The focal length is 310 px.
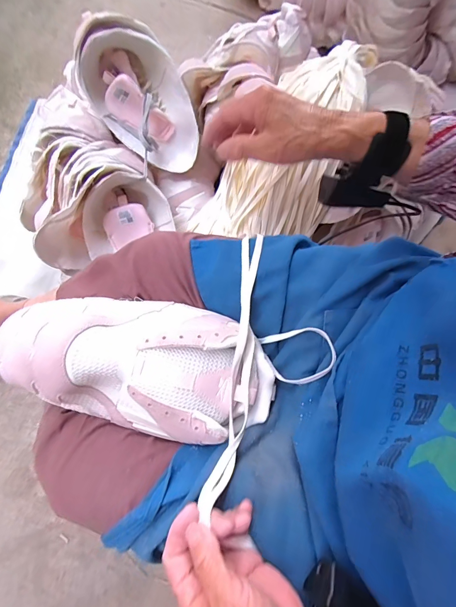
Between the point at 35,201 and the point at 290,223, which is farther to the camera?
the point at 35,201

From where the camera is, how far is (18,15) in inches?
37.72

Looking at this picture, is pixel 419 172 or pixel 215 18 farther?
pixel 215 18

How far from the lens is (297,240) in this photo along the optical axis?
392mm

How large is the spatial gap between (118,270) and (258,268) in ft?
0.56

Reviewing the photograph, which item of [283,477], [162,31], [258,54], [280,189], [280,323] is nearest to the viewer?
[283,477]

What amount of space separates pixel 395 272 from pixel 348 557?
27.6 cm

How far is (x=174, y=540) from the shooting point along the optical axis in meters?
0.25

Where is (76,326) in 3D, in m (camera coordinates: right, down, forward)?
(-0.138, 0.021, 0.286)

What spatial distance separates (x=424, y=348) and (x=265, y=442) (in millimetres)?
184

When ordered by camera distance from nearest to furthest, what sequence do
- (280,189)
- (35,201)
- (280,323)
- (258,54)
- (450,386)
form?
1. (450,386)
2. (280,323)
3. (280,189)
4. (258,54)
5. (35,201)

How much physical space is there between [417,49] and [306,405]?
99.5 centimetres

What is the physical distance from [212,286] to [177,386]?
4.91 inches

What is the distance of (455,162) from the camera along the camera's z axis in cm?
27.4

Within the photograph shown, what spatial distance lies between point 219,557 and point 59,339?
0.22 m

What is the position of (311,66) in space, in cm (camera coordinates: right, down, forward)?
(13.3, -37.9, 50.1)

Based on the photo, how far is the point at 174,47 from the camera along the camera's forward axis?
98.9 cm

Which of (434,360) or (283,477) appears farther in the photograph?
(283,477)

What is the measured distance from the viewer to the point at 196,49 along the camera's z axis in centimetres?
99.0

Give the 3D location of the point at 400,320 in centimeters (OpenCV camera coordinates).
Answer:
(16.0, 1.6, 28.9)

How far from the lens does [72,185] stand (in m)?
0.57

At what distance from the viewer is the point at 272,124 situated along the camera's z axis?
287 millimetres

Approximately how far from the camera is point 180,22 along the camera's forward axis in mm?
968
